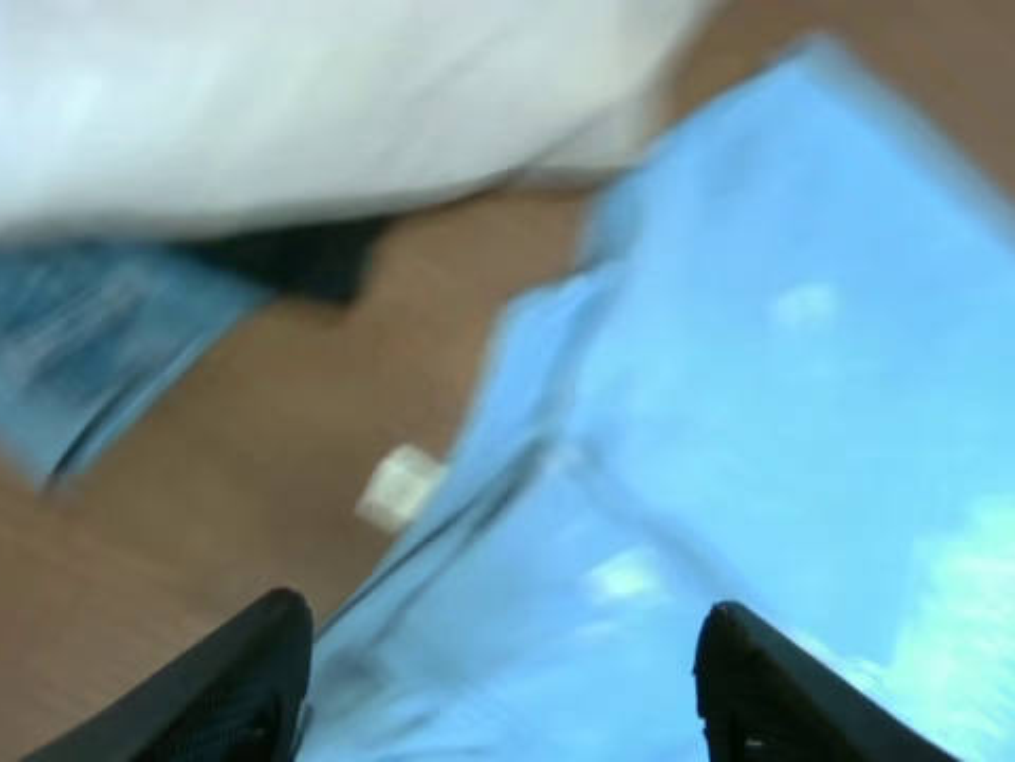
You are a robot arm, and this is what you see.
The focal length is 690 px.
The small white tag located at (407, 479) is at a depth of 29 centimeters.
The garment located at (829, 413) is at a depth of 30 centimeters.
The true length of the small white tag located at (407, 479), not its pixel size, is 4 centimeters.
